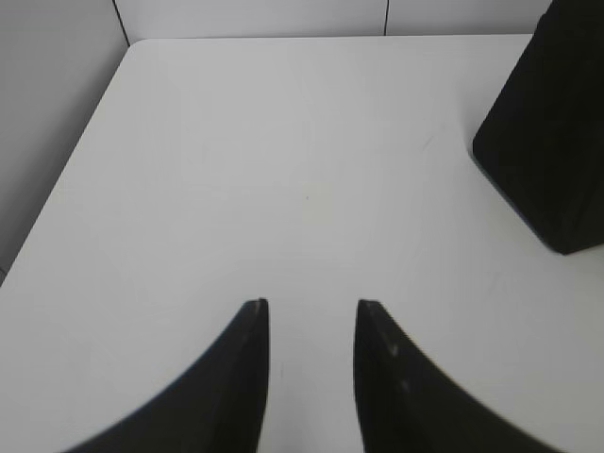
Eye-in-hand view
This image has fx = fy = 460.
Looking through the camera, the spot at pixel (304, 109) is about 57.0 centimetres away.
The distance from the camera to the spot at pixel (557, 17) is 35.3 centimetres.
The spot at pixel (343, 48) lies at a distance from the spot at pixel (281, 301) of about 41.4 centimetres.
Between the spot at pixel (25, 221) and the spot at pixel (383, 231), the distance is 37.6 centimetres.
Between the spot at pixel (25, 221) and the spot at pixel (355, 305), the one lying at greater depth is the spot at pixel (25, 221).
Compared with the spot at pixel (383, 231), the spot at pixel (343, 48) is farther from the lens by 22.1 centimetres.
